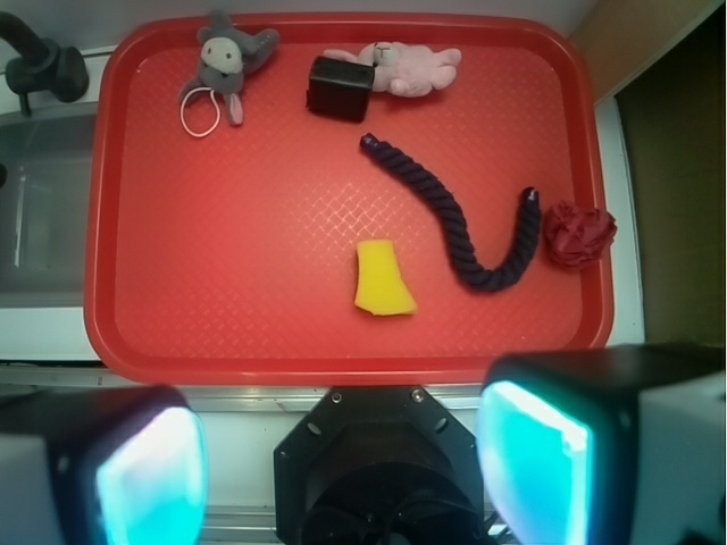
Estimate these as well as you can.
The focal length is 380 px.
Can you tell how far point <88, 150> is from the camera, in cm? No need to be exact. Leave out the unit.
30
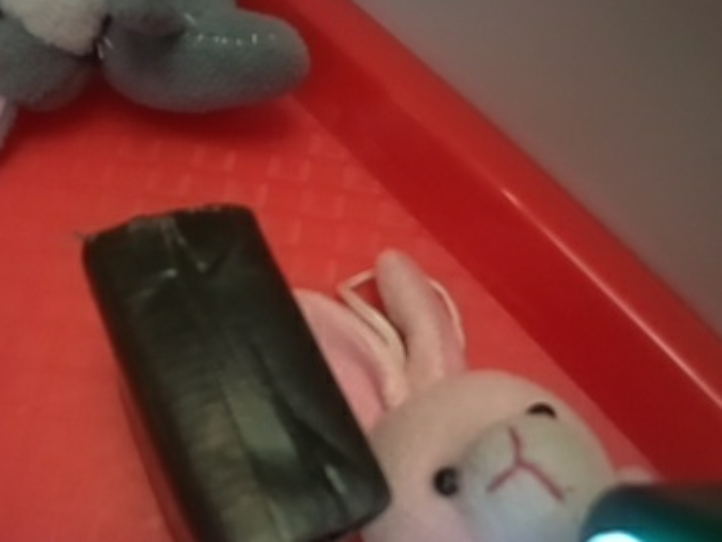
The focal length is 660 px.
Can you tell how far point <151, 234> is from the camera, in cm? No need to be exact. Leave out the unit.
8
